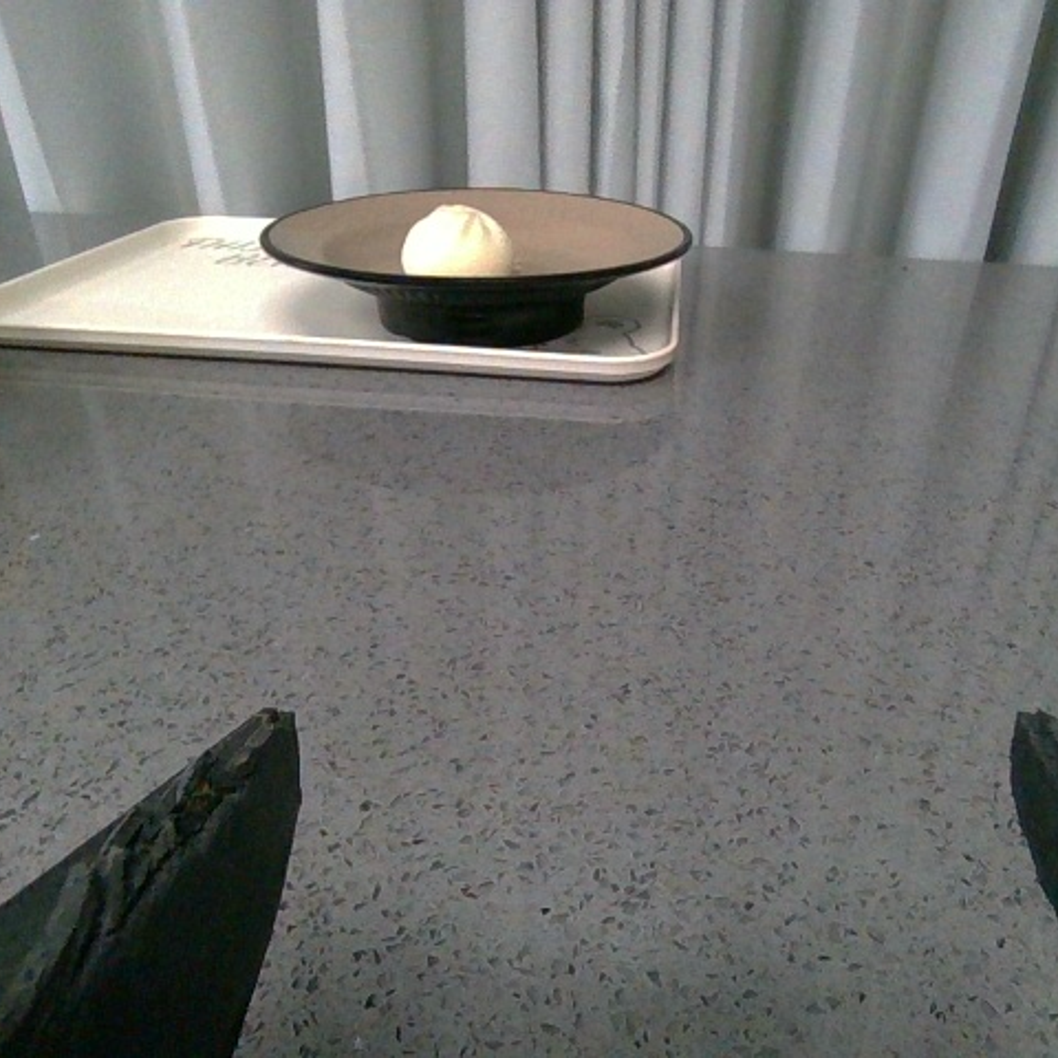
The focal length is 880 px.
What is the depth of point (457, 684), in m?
0.224
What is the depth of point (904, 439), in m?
0.364
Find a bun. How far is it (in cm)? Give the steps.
Location: (452, 236)
Opposite edges: (404, 241), (512, 241)
Size in pixels = 512 - 404 = 108 px
True size ≈ 5.4 cm
Depth = focal length * true size / size in pixels = 880 * 5.4 / 108 = 44.0 cm
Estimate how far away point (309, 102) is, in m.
0.672
